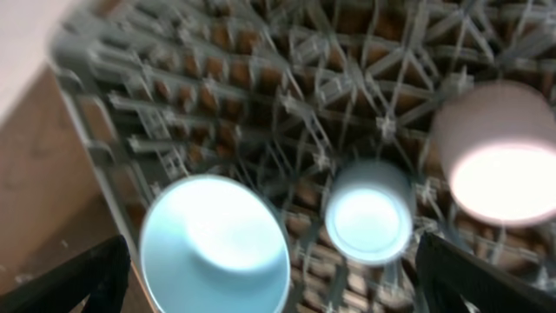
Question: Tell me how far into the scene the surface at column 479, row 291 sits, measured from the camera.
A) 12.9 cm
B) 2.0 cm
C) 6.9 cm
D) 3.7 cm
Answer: C

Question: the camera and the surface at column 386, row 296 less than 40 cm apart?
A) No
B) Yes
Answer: B

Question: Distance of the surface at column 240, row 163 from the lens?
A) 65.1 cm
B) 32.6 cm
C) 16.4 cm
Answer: B

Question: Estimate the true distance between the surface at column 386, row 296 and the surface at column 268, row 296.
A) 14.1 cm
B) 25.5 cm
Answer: A

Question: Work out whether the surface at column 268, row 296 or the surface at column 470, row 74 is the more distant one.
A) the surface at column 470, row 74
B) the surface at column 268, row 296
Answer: A

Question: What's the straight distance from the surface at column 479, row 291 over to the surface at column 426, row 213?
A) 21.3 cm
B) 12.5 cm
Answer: A

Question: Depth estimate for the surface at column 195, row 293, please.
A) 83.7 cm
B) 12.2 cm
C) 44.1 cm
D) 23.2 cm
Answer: D

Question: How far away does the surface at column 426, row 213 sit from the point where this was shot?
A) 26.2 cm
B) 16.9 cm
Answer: A

